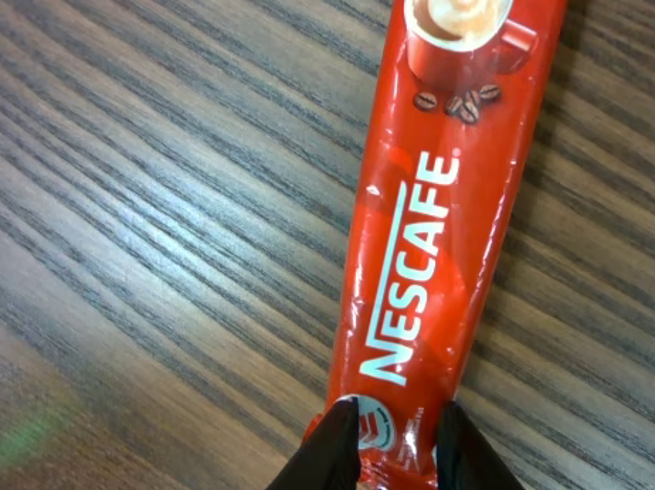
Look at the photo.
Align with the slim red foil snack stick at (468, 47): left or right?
Right.
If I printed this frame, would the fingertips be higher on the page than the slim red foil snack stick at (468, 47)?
No.
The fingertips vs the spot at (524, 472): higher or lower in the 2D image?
Higher.
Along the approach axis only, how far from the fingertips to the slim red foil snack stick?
Approx. 0.5 inches.
